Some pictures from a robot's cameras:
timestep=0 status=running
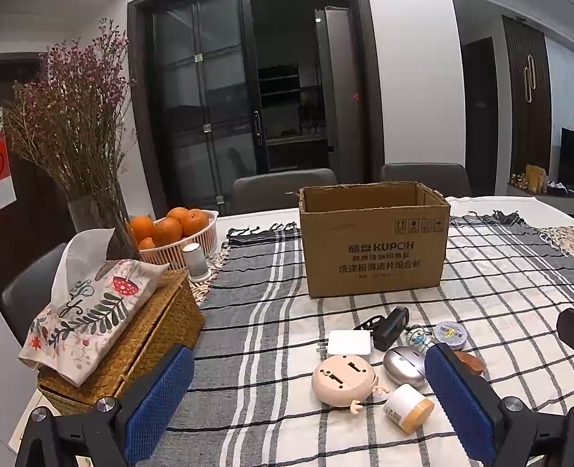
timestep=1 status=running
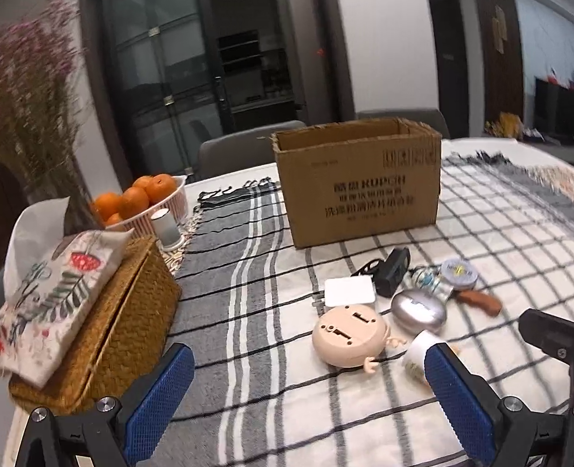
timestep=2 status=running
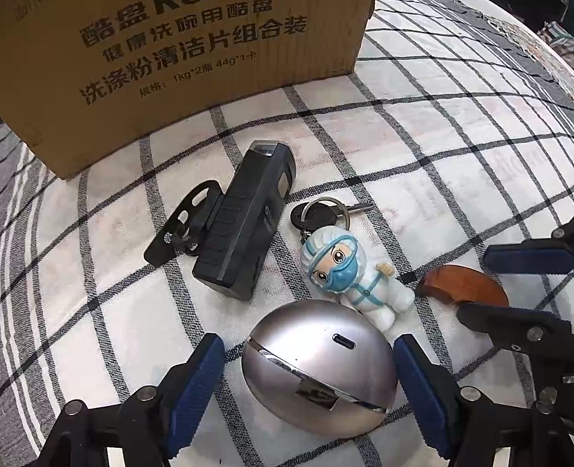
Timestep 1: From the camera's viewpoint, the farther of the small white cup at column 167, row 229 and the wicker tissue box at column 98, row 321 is the small white cup.
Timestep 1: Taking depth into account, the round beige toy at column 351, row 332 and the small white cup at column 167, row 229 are thirty-nine centimetres apart.
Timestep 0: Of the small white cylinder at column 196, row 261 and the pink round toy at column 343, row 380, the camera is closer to the pink round toy.
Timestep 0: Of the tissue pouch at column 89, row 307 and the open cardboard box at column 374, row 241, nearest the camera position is the tissue pouch.
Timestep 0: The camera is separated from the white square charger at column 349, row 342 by thirty-two centimetres.
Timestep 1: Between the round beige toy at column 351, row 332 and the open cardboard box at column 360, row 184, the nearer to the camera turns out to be the round beige toy.
